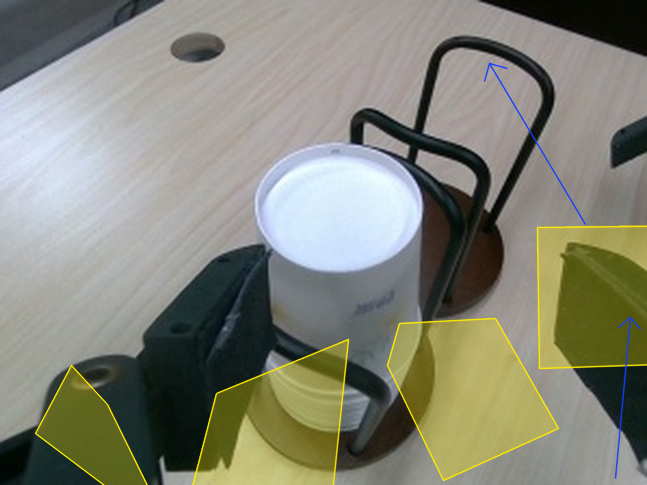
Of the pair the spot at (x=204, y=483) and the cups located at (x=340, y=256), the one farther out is the spot at (x=204, y=483).
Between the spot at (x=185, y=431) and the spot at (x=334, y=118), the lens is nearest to the spot at (x=185, y=431).
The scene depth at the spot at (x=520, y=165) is 10.2 inches.
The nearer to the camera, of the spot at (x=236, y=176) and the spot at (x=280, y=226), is the spot at (x=280, y=226).
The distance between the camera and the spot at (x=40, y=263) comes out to 12.2 inches.
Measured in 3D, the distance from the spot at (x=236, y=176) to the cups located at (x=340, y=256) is 8.9 inches.
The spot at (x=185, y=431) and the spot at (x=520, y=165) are 9.5 inches apart.
